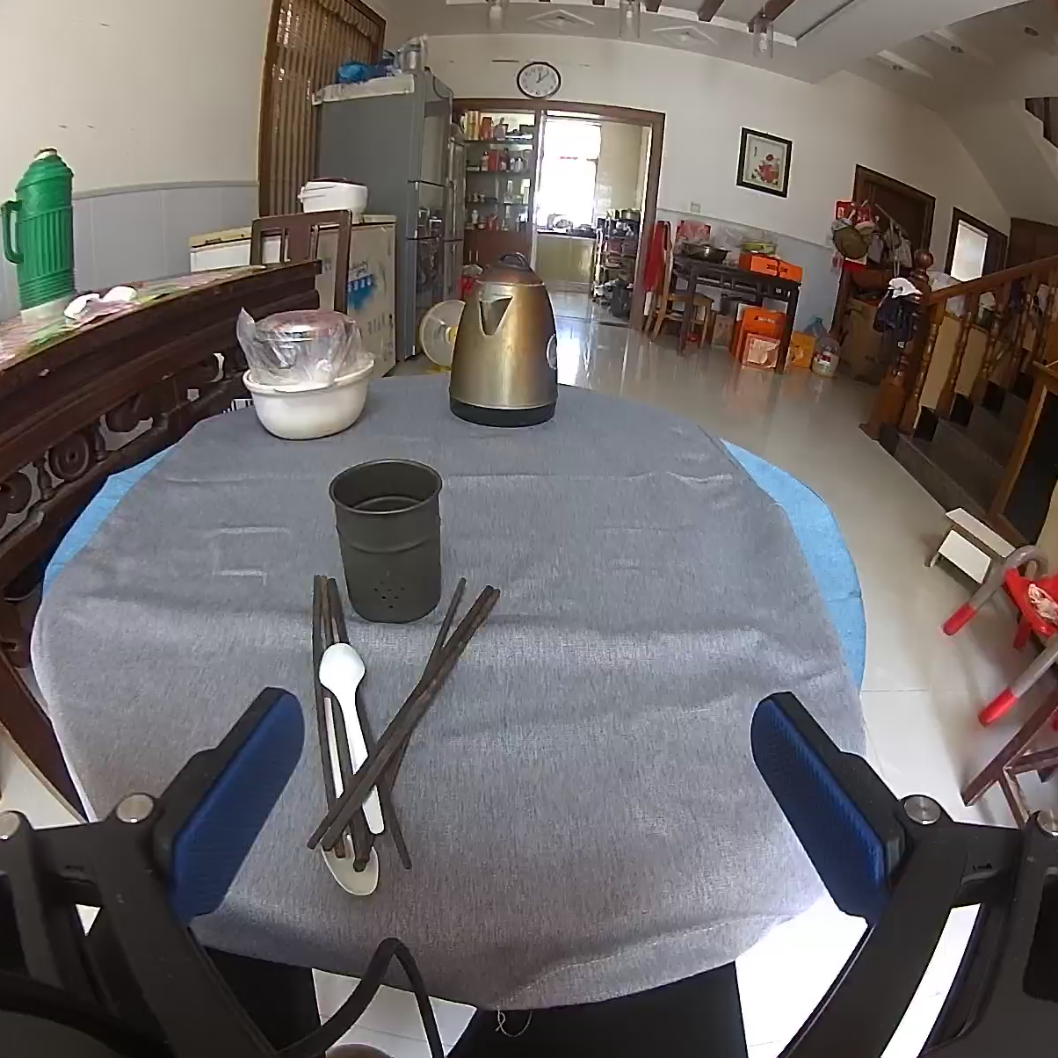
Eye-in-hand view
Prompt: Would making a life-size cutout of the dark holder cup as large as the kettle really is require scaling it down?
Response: no

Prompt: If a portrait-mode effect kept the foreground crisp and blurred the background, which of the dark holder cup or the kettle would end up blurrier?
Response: the kettle

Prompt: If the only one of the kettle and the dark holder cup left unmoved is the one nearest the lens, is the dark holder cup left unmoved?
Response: yes

